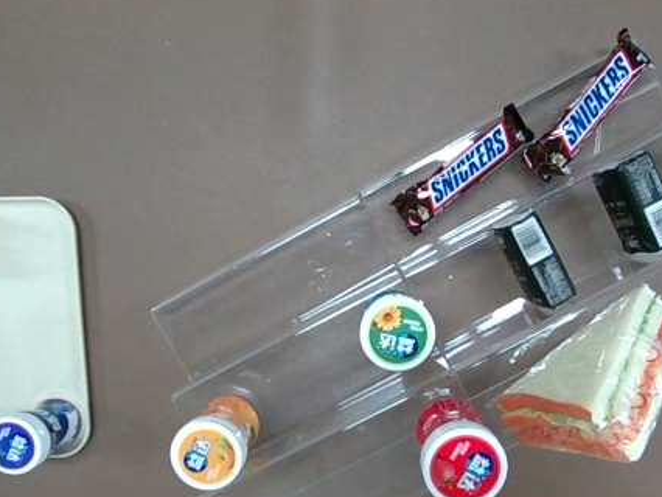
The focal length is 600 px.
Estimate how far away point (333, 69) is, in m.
0.572
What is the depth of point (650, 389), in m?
0.386
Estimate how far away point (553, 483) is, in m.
0.625
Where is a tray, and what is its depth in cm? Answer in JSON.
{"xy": [3, 298], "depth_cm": 60.8}
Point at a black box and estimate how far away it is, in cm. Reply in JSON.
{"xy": [524, 243], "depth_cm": 45.2}
